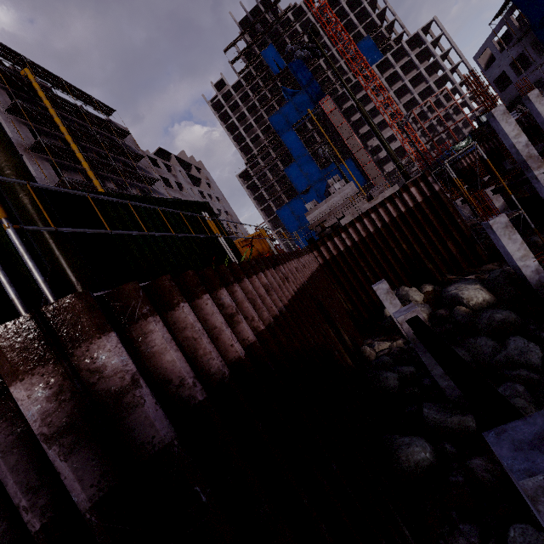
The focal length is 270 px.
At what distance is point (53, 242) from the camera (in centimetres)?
288

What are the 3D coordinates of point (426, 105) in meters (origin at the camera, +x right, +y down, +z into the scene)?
(37.65, -40.55, 66.38)

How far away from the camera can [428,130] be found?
70.1 metres

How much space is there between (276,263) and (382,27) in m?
93.2

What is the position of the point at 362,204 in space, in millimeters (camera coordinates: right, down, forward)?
(6412, -4786, 19266)

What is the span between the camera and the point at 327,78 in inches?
3004

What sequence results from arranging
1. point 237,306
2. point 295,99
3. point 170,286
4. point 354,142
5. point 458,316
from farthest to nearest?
point 295,99 > point 354,142 > point 458,316 > point 237,306 > point 170,286

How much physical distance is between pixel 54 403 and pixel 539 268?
14.5m

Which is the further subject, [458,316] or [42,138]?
[42,138]

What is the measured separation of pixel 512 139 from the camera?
1427 cm

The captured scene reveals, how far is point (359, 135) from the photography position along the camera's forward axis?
70562mm

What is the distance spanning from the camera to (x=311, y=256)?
15.5m

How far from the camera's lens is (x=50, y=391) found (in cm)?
170

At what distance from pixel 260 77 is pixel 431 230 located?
84.1 metres

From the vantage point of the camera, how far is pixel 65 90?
32688mm

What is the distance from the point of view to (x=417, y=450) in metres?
5.93

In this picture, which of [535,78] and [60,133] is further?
[535,78]

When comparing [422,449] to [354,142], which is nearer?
[422,449]

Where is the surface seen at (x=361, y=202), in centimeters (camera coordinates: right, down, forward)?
(636, -491, 1928)

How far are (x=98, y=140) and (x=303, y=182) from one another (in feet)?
168

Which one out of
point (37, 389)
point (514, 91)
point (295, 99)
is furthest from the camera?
point (295, 99)

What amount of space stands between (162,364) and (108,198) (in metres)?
2.25

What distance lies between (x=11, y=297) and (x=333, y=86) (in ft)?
312
